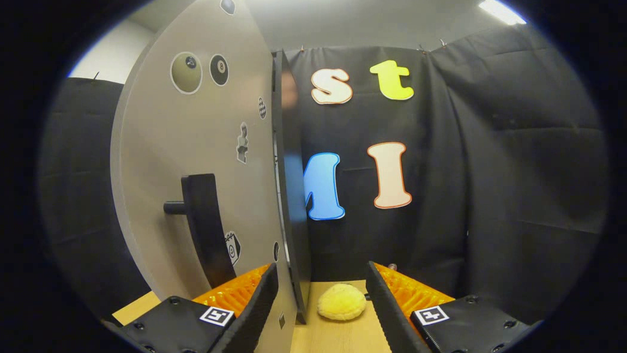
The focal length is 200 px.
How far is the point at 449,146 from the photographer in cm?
67.5

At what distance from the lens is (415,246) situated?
0.72 meters

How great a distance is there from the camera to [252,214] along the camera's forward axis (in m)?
0.30

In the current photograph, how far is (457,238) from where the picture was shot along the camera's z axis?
0.64 meters

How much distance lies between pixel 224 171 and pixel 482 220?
2.818 ft

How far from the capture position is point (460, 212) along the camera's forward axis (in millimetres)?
650

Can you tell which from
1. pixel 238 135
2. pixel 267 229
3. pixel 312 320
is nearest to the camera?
pixel 238 135

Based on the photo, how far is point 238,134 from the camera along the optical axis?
267 millimetres

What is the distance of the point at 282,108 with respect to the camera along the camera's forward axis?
0.42 metres

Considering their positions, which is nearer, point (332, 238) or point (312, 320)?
point (312, 320)

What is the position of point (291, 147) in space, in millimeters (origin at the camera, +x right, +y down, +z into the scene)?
(-58, -86, 511)

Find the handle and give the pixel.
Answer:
(204, 223)

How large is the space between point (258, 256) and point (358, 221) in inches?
21.34

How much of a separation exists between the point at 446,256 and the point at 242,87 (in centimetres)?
98.0

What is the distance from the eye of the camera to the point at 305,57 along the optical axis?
0.81 meters

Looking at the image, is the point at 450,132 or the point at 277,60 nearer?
the point at 277,60

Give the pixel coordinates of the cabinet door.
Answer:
[195, 157]

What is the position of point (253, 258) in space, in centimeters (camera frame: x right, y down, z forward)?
(-9.7, 14.7, 27.8)

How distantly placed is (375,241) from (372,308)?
32.8 centimetres
